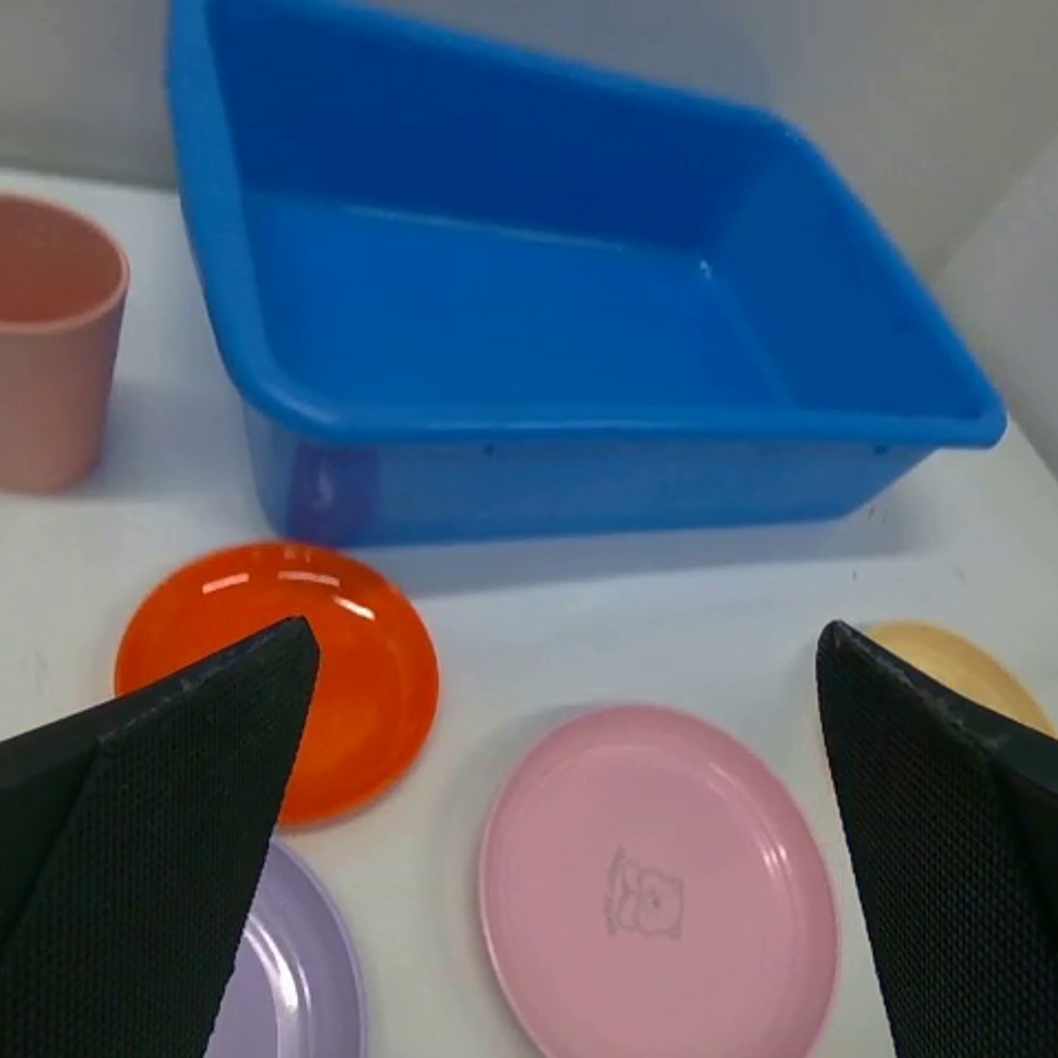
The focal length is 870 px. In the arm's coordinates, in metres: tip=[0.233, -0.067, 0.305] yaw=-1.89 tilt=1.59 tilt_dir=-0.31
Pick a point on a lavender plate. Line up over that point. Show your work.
Lavender plate: at (294, 1001)
Spot straight below the gripper: (303, 1000)
Offset right in the image ≈ -0.004 m
Offset up in the image ≈ 0.000 m
Image right, in the arm's axes = (cos(yaw), sin(yaw)) = (cos(-1.89), sin(-1.89)) = (-0.314, -0.949)
Image up, in the arm's axes = (-sin(yaw), cos(yaw)) = (0.949, -0.314)
Move = offset right * image right + offset up * image up = -0.004 * (-0.314, -0.949) + 0.000 * (0.949, -0.314) = (0.001, 0.004) m
Goal = tip + move = (0.233, -0.067) + (0.001, 0.004) = (0.234, -0.063) m
Distance to move = sqrt(0.001^2 + 0.004^2) = 0.004 m
Lined up before moving (within 0.02 m)? 0.004 < 0.02, so yes
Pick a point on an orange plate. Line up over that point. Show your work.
Orange plate: at (378, 684)
Spot straight below the gripper: (303, 1000)
Offset right in the image ≈ 0.004 m
Offset up in the image ≈ 0.148 m
Image right, in the arm's axes = (cos(yaw), sin(yaw)) = (cos(-1.89), sin(-1.89)) = (-0.314, -0.949)
Image up, in the arm's axes = (-sin(yaw), cos(yaw)) = (0.949, -0.314)
Move = offset right * image right + offset up * image up = 0.004 * (-0.314, -0.949) + 0.148 * (0.949, -0.314) = (0.139, -0.050) m
Goal = tip + move = (0.233, -0.067) + (0.139, -0.050) = (0.372, -0.117) m
Distance to move = sqrt(0.139^2 + (-0.050)^2) = 0.148 m
Lined up before moving (within 0.02 m)? 0.148 >= 0.02, so no
